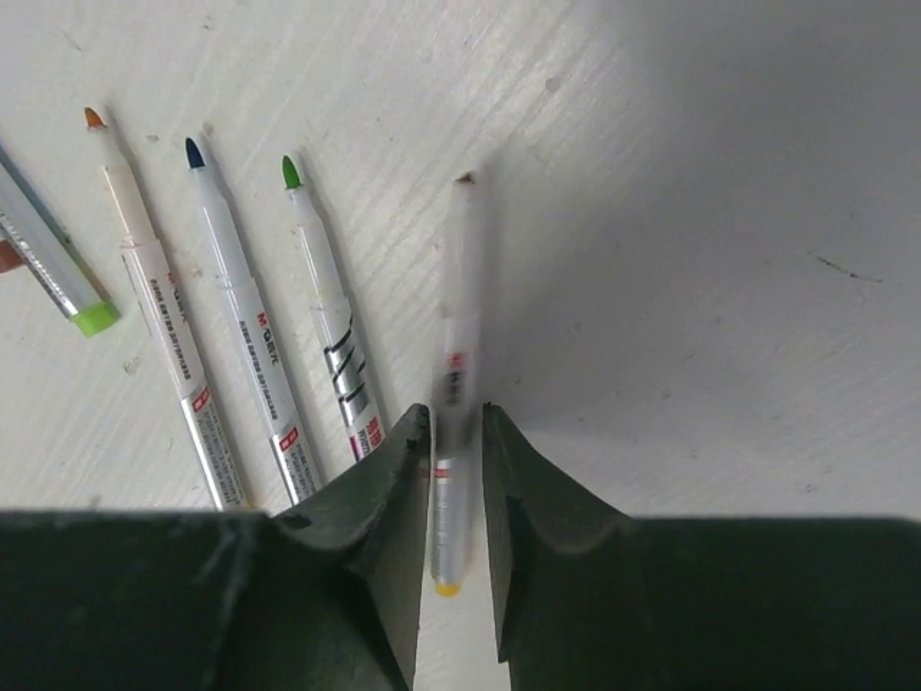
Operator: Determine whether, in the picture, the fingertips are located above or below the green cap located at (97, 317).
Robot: Below
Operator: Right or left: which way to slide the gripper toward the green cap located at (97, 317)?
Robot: Left
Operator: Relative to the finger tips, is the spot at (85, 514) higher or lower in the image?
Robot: Lower
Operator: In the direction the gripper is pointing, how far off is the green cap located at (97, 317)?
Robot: 30 millimeters
